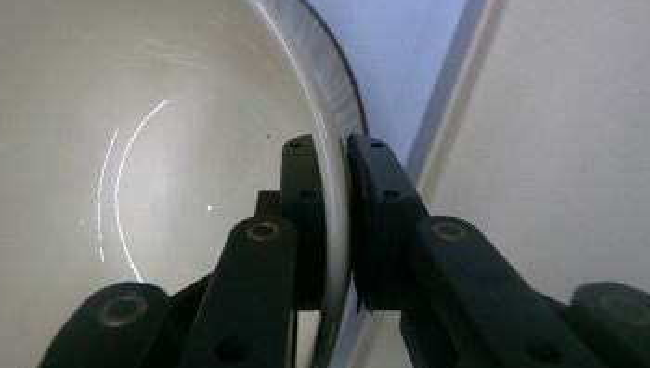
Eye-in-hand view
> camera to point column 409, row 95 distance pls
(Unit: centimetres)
17.5 centimetres
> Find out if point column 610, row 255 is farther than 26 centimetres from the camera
no
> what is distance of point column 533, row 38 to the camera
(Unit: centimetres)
16.3 centimetres
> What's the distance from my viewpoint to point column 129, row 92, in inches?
5.1 inches
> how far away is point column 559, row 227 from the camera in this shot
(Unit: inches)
6.5 inches
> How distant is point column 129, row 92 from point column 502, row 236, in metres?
0.152 metres
